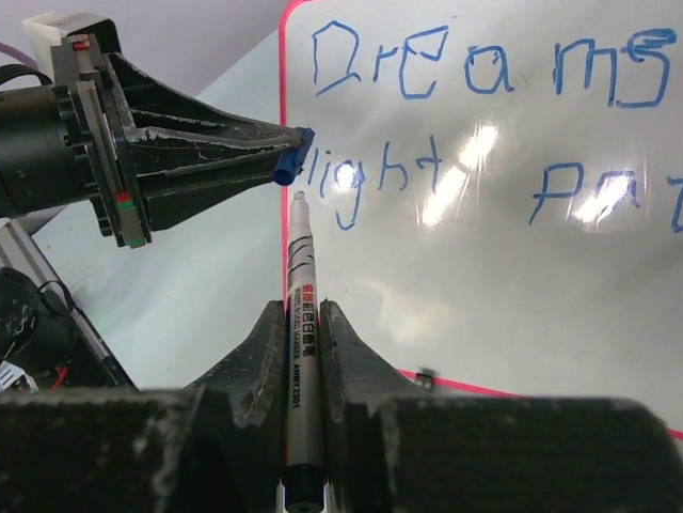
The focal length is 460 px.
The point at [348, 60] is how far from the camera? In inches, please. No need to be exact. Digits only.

13

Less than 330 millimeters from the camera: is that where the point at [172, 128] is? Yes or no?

Yes

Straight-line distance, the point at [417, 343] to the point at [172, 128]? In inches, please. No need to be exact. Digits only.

10

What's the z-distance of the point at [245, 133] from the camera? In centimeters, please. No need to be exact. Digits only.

22

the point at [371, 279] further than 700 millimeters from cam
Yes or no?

No

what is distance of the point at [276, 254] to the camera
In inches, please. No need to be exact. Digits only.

21

